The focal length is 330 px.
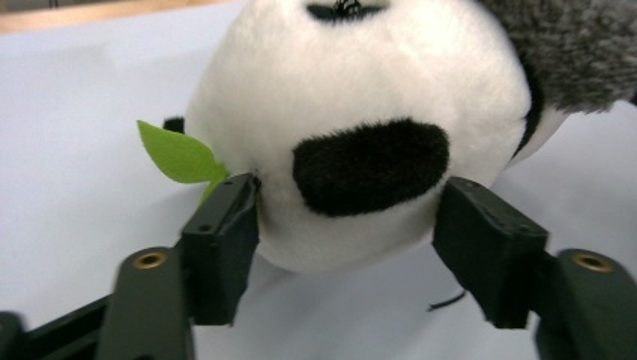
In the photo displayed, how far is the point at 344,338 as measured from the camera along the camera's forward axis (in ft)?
0.53

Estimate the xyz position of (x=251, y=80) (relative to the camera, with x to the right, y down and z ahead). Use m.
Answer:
(-0.022, -0.034, 0.109)

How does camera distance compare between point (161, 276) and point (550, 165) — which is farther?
point (550, 165)

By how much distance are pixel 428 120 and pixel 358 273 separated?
0.11 m

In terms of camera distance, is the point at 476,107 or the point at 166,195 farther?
the point at 166,195

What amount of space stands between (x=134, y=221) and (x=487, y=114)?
175mm

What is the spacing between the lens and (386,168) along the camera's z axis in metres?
0.11

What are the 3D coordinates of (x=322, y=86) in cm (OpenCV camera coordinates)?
(0.1, -3.0, 10.2)

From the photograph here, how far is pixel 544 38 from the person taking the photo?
0.371 ft

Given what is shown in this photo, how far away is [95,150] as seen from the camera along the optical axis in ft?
0.65

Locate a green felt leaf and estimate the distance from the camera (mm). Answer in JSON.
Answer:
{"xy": [176, 153], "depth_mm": 123}

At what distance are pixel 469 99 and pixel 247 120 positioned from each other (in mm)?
75

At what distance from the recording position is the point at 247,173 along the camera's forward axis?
102 mm

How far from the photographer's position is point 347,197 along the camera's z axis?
109 millimetres

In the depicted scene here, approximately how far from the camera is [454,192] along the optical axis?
9.0 cm

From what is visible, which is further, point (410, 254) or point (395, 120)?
point (410, 254)

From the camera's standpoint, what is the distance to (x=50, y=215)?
167mm

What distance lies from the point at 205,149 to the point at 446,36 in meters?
0.09
